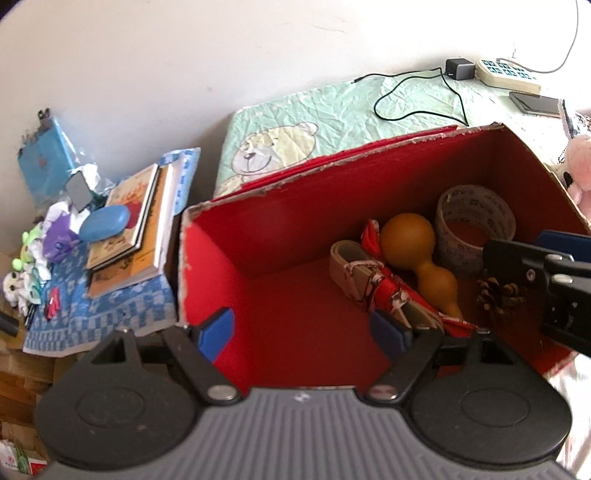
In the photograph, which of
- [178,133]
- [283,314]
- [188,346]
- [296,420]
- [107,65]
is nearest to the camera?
[296,420]

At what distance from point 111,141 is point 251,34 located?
17.41 inches

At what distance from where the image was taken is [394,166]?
0.212m

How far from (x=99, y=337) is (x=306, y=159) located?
44.7 cm

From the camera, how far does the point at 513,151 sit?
18.4 cm

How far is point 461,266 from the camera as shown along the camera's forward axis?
0.765ft

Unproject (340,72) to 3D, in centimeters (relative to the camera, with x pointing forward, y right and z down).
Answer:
(50.9, 7.8, -37.5)

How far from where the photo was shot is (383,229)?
0.832 ft

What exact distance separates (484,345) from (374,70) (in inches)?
23.98

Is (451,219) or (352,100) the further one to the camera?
(352,100)

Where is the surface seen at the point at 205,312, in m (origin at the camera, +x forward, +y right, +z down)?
(0.189, -0.072, 0.049)

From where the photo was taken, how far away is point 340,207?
0.241 metres

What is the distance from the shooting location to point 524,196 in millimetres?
188

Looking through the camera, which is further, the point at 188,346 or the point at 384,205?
the point at 384,205

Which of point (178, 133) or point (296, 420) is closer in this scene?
point (296, 420)

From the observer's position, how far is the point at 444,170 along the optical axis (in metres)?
0.226

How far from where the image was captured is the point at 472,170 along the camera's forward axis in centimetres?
23.1

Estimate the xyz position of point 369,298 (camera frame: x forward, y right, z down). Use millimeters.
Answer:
(241, 59, 48)

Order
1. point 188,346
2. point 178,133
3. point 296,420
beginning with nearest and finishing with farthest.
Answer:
point 296,420 < point 188,346 < point 178,133

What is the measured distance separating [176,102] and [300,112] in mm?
293

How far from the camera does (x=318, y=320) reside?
0.269 m

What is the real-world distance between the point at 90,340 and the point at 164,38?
0.586 m

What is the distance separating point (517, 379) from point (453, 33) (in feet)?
2.242
